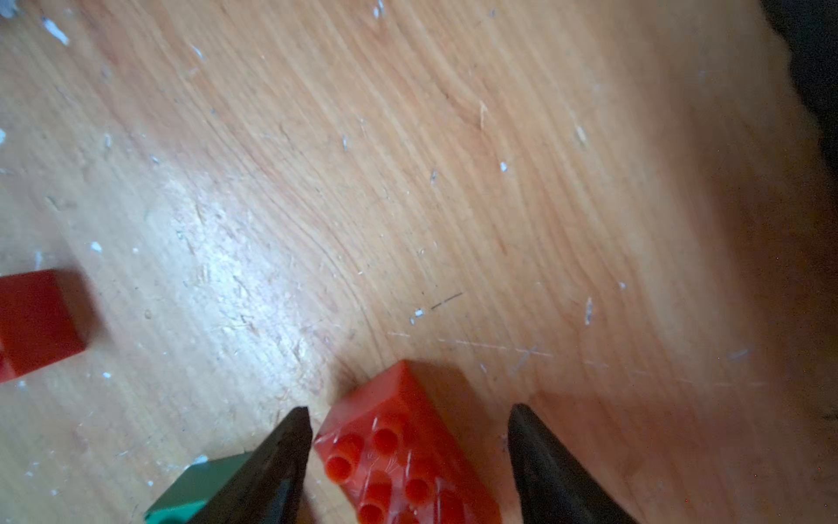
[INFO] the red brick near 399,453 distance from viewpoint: 3 inches
